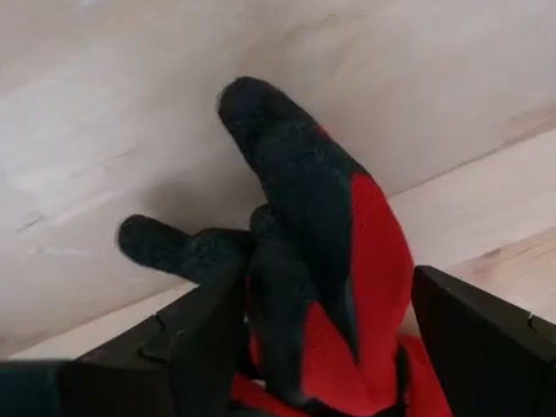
Compared with the soft red-and-black fabric gloves at (317, 276), is point (46, 252) closer to the camera? Write 1 for yes and 0 for no.
=> 0
At what distance from the camera does point (337, 190) appear (cm)?
=> 9
Which of point (299, 223) or point (225, 183) is the shorter distance from the camera?
=> point (299, 223)
distance from camera to point (333, 385) (cm)?
=> 10
distance camera point (548, 16)
Give it in cm.
=> 12
